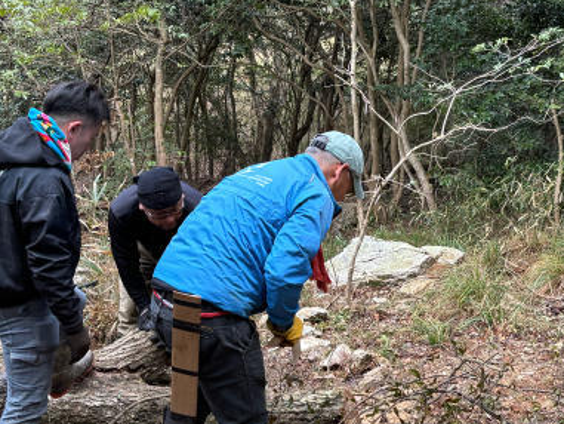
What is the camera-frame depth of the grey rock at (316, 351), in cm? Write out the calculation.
Edges: (299, 340), (332, 350)
Actual size across the line of sight ≈ 23.5 cm
Size in the image = sqrt((332 - 299)^2 + (350 - 340)^2) = 34 px
Focal length ≈ 770 px
Depth = focal length * actual size / size in the image = 770 * 23.5 / 34 = 532.2 cm
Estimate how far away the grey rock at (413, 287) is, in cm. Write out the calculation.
Edges: (400, 294), (432, 278)
Actual size across the line of sight ≈ 32.3 cm
Size in the image = sqrt((432 - 400)^2 + (294 - 278)^2) = 36 px
Depth = focal length * actual size / size in the image = 770 * 32.3 / 36 = 690.9 cm
